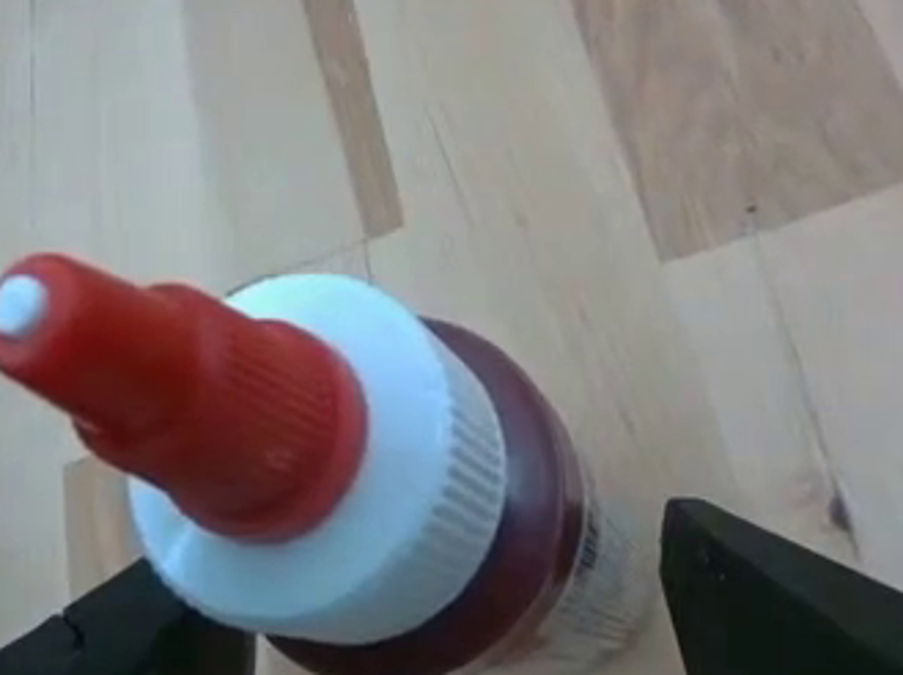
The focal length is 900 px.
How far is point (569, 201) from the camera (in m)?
0.17
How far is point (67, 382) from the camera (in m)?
0.05
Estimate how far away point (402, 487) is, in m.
0.06
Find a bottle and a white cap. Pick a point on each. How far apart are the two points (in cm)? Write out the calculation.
Bottle: pixel (371, 522), depth: about 6.3 cm
White cap: pixel (349, 583), depth: about 6.4 cm
Offset across the image: about 0.5 cm
Depth offset = 6.4 - 6.3 = 0.1 cm
Total distance = sqrt(offset across the image^2 + depth offset^2) = sqrt(0.5^2 + 0.1^2) = 0.5 cm
